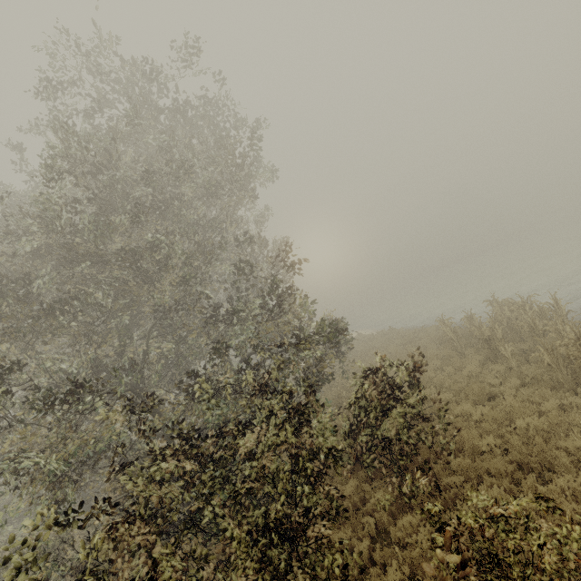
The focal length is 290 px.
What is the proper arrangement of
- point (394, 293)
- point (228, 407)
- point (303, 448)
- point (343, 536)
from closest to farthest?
point (303, 448)
point (343, 536)
point (228, 407)
point (394, 293)

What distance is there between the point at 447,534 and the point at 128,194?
9731 mm

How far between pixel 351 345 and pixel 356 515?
7611 millimetres

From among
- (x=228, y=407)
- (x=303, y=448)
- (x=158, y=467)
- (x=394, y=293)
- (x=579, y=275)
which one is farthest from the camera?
(x=394, y=293)

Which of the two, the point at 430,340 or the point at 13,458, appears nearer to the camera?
the point at 13,458

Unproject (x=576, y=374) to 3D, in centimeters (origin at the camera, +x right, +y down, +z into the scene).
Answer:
(842, 247, 854)

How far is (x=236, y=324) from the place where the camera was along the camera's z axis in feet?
33.7

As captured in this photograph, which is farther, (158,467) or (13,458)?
(13,458)

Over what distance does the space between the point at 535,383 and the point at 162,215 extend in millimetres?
13090

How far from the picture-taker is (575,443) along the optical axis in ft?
20.3

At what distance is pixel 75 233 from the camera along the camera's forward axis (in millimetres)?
7586

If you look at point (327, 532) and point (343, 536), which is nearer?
point (327, 532)

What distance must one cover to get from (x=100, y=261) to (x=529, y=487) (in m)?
11.1

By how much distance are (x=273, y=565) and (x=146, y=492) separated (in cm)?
269

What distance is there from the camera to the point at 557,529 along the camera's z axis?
2.75 metres

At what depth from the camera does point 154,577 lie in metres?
3.06

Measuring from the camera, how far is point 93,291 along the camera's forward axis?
7.48 m

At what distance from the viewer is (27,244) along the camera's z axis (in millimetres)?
6363

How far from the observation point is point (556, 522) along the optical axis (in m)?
5.08

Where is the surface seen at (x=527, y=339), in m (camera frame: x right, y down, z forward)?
(10.14, 2.07, 12.41)

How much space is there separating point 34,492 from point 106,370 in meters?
3.76

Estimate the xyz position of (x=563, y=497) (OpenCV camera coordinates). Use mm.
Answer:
(5165, 3927, 5500)
